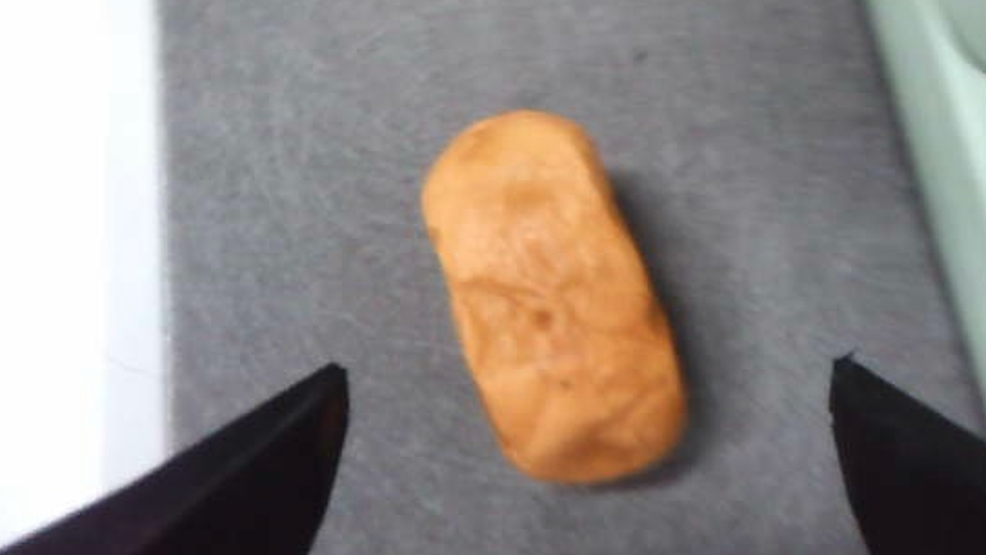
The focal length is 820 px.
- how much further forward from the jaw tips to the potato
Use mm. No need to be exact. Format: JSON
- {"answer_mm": 58}
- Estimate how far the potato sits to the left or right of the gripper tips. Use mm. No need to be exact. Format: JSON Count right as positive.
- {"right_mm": -7}
